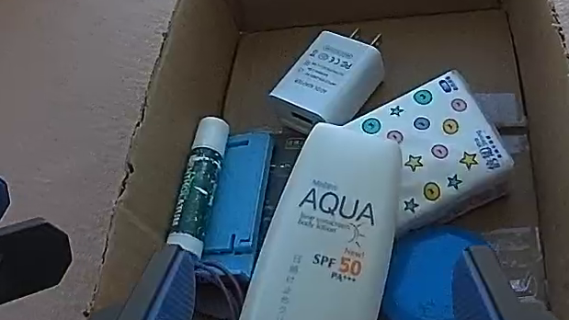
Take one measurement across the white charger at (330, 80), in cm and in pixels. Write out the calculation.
Actual span ≈ 5.1 cm
Opposite edges: (295, 124), (363, 41)
Span in the image = √((363 - 295)² + (124 - 41)²) = 107 px
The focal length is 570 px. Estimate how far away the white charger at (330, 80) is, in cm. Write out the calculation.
Depth = focal length × actual span / span in the image = 570 × 5.1 / 107 = 27.2 cm
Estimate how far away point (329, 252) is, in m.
0.194
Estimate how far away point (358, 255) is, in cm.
19.4
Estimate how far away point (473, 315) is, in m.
0.100
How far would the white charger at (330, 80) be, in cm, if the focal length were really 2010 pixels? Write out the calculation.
Depth = focal length × actual span / span in the image = 2010 × 5.1 / 107 = 95.8 cm
